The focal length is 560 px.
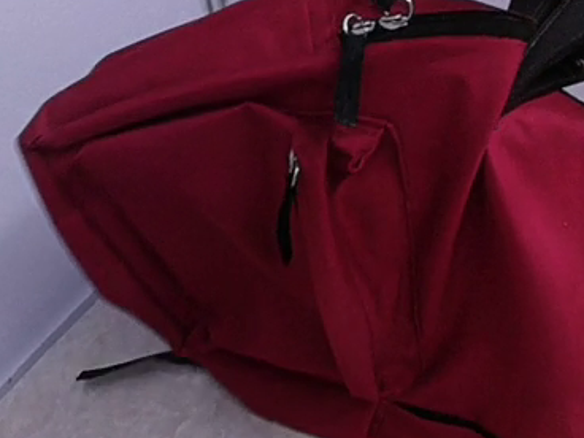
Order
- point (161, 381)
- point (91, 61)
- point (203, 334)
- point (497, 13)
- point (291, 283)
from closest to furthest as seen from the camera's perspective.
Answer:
point (497, 13) < point (291, 283) < point (203, 334) < point (161, 381) < point (91, 61)

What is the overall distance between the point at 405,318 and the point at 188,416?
0.261 metres

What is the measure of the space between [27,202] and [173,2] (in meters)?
0.352

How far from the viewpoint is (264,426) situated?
46.3 cm

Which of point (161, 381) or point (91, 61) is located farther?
point (91, 61)

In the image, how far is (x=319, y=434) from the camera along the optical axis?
443 millimetres

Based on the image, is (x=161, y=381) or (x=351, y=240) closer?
(x=351, y=240)

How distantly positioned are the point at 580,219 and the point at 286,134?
0.151m

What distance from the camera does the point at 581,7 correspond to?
0.212 meters

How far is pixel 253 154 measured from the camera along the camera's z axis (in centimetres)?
27.1

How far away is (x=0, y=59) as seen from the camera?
531mm

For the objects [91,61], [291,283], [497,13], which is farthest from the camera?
[91,61]

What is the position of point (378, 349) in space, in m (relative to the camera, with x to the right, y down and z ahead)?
(0.054, 0.081, 0.338)

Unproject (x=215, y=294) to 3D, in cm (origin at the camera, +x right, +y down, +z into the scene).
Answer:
(-5.3, 5.2, 38.2)

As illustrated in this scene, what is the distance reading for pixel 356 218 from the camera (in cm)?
27.7

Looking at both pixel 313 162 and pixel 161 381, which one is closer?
pixel 313 162

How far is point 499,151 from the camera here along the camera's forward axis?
0.246 metres

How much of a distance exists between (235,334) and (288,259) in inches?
4.90

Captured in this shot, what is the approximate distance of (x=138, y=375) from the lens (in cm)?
53.7

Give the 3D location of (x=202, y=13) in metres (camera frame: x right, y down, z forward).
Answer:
(-0.134, -0.312, 0.805)

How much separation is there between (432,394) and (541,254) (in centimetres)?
14.2

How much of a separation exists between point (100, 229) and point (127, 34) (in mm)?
432

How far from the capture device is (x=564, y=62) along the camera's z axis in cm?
24.3
